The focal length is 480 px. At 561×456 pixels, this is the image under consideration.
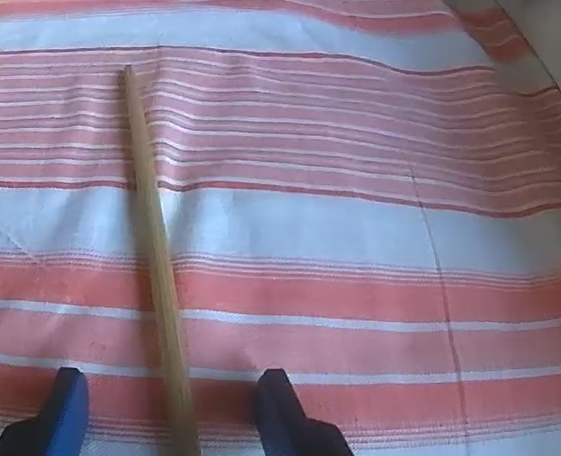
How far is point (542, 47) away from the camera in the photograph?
0.769ft

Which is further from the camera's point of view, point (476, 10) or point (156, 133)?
point (476, 10)

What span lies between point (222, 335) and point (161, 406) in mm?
26

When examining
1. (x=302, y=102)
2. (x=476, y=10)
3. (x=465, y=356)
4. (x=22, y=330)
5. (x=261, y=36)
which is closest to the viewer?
(x=22, y=330)

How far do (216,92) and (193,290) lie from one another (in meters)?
0.089

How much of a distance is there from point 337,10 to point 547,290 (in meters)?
0.171

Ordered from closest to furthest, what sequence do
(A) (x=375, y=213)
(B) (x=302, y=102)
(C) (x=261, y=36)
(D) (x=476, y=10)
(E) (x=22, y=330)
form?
1. (E) (x=22, y=330)
2. (A) (x=375, y=213)
3. (B) (x=302, y=102)
4. (C) (x=261, y=36)
5. (D) (x=476, y=10)

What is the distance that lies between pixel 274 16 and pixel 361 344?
168mm

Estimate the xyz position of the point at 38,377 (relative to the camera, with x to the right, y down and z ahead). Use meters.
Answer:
(-0.064, 0.041, 0.113)

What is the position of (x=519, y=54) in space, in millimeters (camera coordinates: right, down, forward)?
(144, -99, 244)

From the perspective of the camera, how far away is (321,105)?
7.61 inches

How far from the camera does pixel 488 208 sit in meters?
0.177

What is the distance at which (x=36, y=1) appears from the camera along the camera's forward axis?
8.47 inches

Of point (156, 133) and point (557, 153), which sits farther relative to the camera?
point (557, 153)

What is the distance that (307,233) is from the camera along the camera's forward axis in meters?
0.156

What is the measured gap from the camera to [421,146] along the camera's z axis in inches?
7.47

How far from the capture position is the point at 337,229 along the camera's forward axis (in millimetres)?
159

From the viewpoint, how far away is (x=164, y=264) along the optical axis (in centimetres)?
14.1

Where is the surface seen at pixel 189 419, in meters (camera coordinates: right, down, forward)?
(-0.022, 0.050, 0.116)

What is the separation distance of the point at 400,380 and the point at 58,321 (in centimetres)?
10.1

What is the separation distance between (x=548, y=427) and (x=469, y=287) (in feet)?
0.182

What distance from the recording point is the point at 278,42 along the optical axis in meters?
0.214

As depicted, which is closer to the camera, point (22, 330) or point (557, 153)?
point (22, 330)
